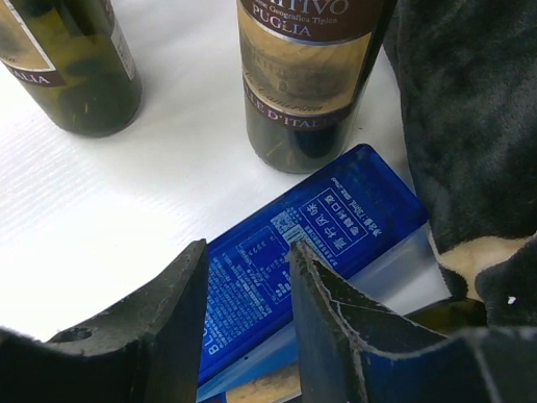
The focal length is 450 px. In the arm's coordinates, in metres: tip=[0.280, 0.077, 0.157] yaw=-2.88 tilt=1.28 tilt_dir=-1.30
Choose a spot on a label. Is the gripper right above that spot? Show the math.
Label: at (305, 27)
Where the gripper would land: (250, 297)
Gap right in the image ≈ 0.022 m
Gap up in the image ≈ 0.091 m
Image right, in the arm's axes = (cos(yaw), sin(yaw)) = (cos(-2.88), sin(-2.88)) = (-0.966, -0.259)
Image up, in the arm's axes = (-sin(yaw), cos(yaw)) = (0.259, -0.966)
Move = gap right * image right + gap up * image up = 0.022 * (-0.966, -0.259) + 0.091 * (0.259, -0.966) = (0.002, -0.094) m
Target = tip + move = (0.280, 0.077) + (0.002, -0.094) = (0.282, -0.017) m
Length of the move = sqrt(0.002^2 + (-0.094)^2) = 0.094 m
Lined up (within 0.02 m)? 0.094 >= 0.02, so no
